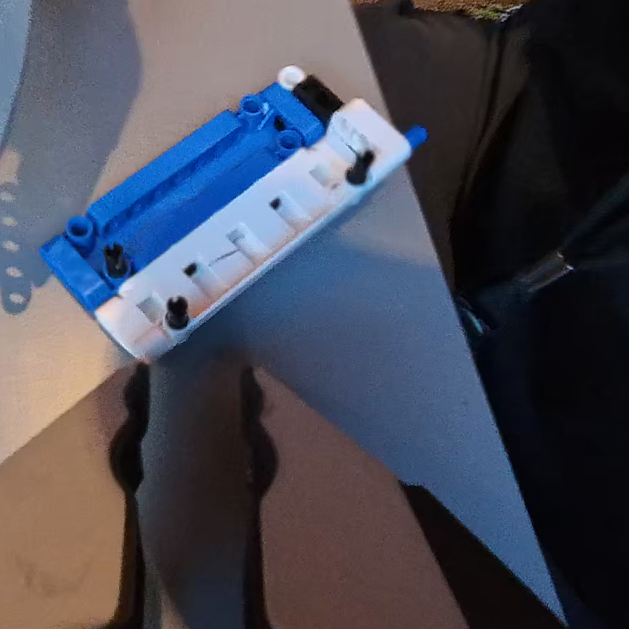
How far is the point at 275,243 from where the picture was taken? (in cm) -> Somewhere near 17.1 cm.
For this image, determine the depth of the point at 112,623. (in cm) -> About 6.2 cm.
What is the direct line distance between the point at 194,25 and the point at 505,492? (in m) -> Somewhere around 0.173 m.
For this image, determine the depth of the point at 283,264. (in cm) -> Depth: 17.9 cm.
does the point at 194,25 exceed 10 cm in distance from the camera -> yes
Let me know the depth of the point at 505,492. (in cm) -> Roughly 16.9 cm from the viewpoint.
